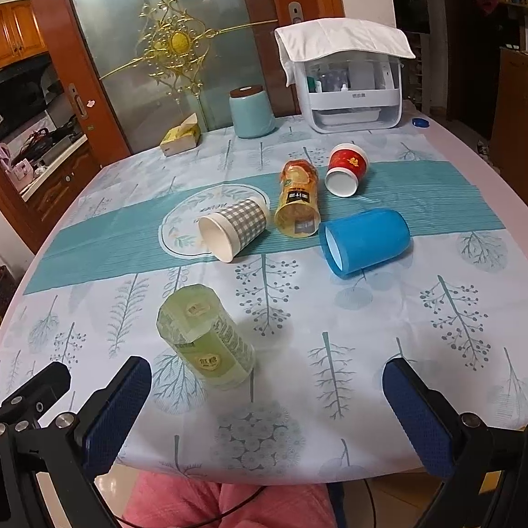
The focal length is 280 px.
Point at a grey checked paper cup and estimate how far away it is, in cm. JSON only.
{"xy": [235, 230], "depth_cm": 41.8}
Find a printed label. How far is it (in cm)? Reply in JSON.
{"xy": [210, 340], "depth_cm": 24.4}
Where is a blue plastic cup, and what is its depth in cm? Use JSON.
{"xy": [365, 242], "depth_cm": 35.5}
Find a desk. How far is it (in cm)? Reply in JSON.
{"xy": [453, 255], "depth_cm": 38.1}
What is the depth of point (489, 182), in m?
0.48
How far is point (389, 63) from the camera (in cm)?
54.8
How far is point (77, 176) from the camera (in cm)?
176.8
